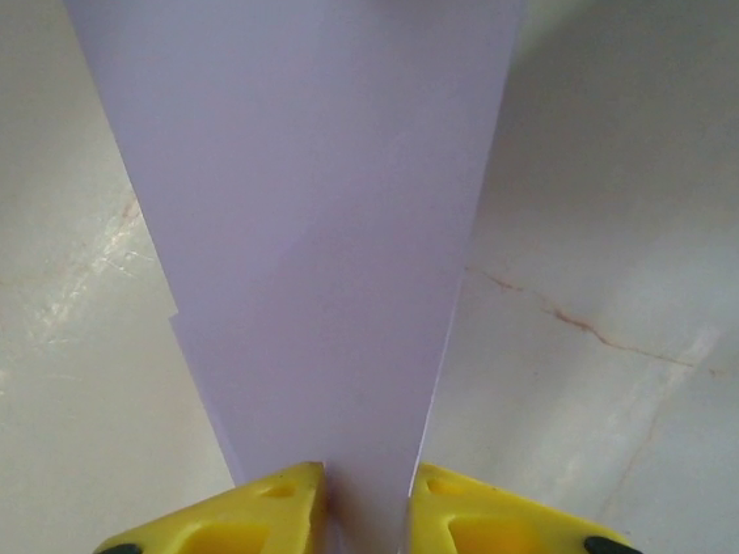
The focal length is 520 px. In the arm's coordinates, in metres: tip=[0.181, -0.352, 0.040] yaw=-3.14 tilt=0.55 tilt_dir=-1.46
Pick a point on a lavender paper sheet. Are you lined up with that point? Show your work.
Lavender paper sheet: at (303, 127)
Where the gripper would land: (366, 461)
Error right in the image: about -0.014 m
Error up in the image: about 0.077 m
Image right, in the arm's axes = (cos(yaw), sin(yaw)) = (cos(-3.14), sin(-3.14)) = (-1.000, -0.002)
Image up, in the arm's axes = (-sin(yaw), cos(yaw)) = (0.002, -1.000)
Move = error right * image right + error up * image up = -0.014 * (-1.000, -0.002) + 0.077 * (0.002, -1.000) = (0.014, -0.077) m
New position = tip + move = (0.181, -0.352) + (0.014, -0.077) = (0.195, -0.429) m
Distance to move = sqrt(0.014^2 + (-0.077)^2) = 0.078 m
Lined up (within 0.02 m)? 0.078 >= 0.02, so no
